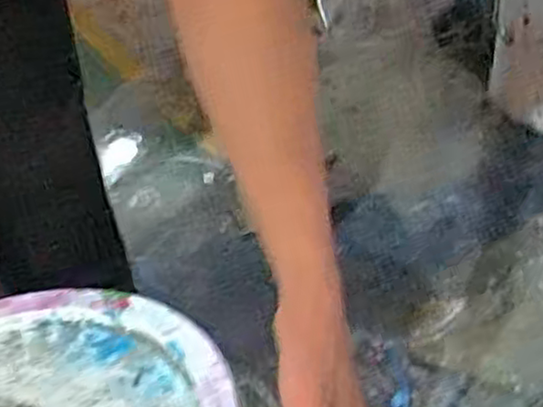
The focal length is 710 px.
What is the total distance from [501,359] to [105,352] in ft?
2.057

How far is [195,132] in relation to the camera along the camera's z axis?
1.467 meters

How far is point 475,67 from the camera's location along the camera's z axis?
1546mm

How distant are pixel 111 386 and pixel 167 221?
0.901 metres

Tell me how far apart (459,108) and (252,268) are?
609mm

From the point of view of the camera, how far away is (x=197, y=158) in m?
1.442

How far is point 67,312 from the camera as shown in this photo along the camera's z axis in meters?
0.598

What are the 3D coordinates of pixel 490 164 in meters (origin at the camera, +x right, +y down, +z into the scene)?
(0.436, -0.077, 1.376)

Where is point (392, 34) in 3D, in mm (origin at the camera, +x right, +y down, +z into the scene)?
(331, -456, 1915)

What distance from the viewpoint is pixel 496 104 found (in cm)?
147.5

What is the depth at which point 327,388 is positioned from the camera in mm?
443

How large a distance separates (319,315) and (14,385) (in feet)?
0.834

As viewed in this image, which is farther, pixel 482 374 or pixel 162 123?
pixel 162 123

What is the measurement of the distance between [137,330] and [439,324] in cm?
61.3

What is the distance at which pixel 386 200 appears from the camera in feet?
4.267

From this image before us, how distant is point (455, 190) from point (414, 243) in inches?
5.89

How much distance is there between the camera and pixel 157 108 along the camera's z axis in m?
1.577

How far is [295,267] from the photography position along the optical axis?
45.9 cm

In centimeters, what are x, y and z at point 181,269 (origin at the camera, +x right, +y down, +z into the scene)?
(-17.2, 13.0, 140.1)
